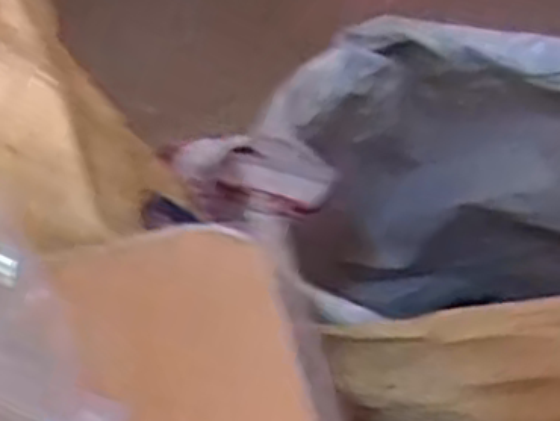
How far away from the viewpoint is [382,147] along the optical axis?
82.7 centimetres

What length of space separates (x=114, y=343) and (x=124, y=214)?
0.080 metres

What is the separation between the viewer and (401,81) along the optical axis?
0.768 meters

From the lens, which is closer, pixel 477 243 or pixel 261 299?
pixel 261 299

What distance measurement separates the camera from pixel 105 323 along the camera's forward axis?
44.7 cm

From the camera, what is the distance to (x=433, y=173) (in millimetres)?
825

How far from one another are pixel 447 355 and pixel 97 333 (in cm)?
17.5

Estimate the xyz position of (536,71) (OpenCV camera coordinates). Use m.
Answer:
(0.178, -0.096, 0.689)

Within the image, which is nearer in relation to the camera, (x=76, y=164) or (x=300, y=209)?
(x=76, y=164)

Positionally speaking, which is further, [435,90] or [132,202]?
[435,90]

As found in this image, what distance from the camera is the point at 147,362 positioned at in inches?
17.09

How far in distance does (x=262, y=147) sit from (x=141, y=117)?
823 millimetres

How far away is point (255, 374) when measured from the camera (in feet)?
1.425

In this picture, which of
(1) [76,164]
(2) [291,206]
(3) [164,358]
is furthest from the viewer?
(2) [291,206]

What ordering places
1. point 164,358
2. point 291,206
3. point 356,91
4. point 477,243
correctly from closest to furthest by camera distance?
point 164,358 → point 291,206 → point 356,91 → point 477,243

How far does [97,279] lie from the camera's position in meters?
0.465

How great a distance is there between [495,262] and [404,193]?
136mm

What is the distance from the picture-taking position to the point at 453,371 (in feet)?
1.627

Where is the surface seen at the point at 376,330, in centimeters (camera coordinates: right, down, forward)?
(4.9, 6.1, 50.4)

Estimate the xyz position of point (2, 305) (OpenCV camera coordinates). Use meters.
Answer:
(-0.112, 0.038, 0.405)

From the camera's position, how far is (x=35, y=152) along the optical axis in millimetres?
478

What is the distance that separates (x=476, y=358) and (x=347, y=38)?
32.1cm

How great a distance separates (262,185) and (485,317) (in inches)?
6.23
